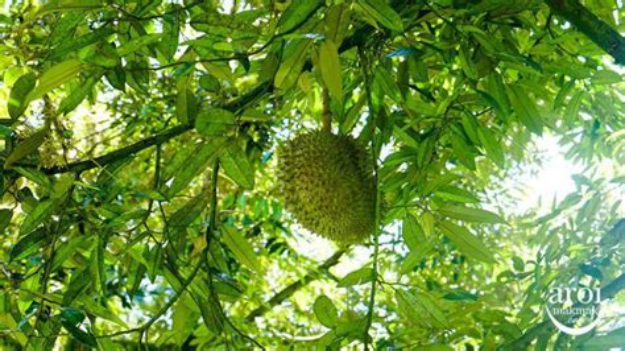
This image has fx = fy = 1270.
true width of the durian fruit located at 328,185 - 0.2 metres
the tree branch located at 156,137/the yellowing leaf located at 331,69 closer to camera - the yellowing leaf
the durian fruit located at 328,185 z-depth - 2.6 metres
